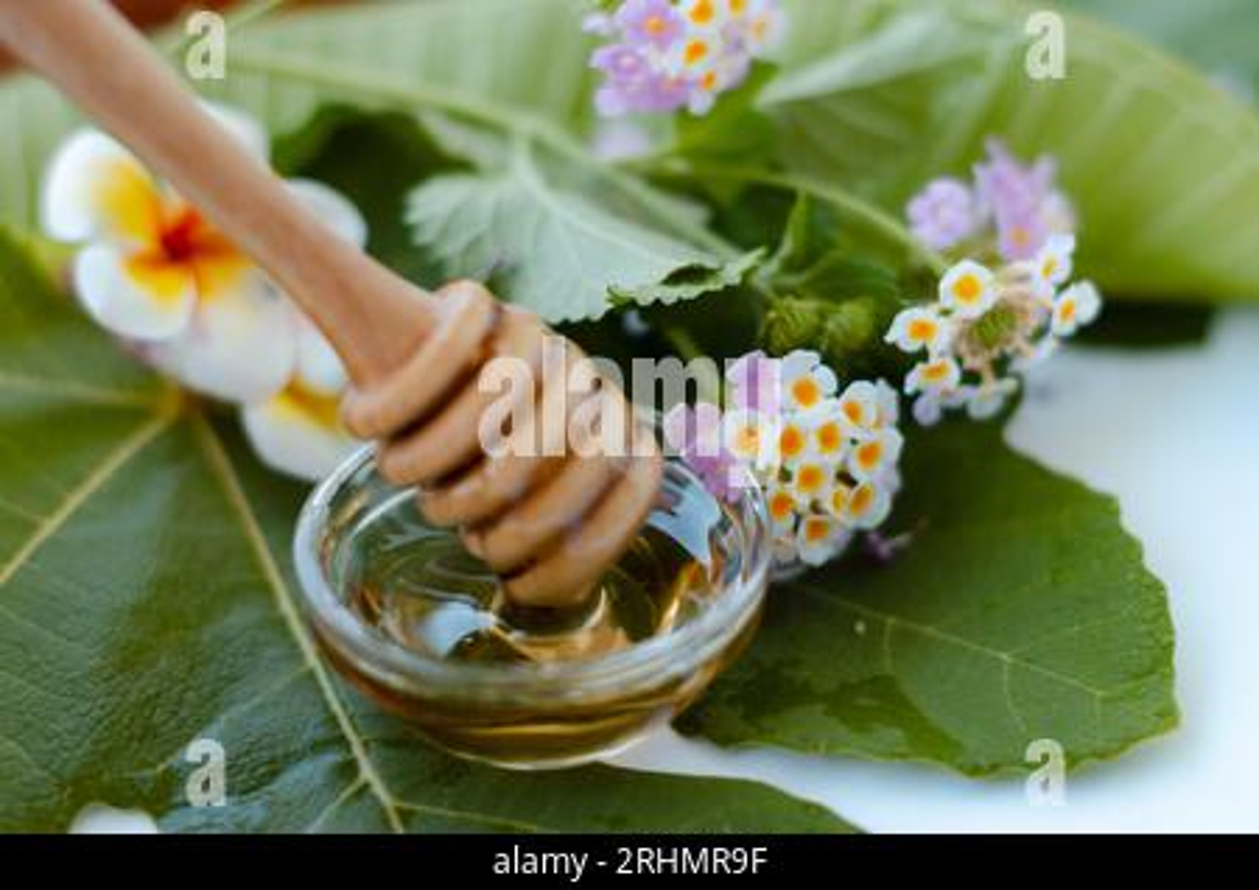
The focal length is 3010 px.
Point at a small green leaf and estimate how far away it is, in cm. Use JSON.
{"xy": [963, 631], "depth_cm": 50.6}
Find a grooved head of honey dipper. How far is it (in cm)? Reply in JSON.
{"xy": [544, 460], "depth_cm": 46.1}
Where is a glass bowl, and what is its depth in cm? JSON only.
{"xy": [530, 689], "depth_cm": 45.4}
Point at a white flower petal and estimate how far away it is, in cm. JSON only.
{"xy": [236, 345], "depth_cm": 54.4}
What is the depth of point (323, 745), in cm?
48.8
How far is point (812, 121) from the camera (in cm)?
57.9
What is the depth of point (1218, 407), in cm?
57.8
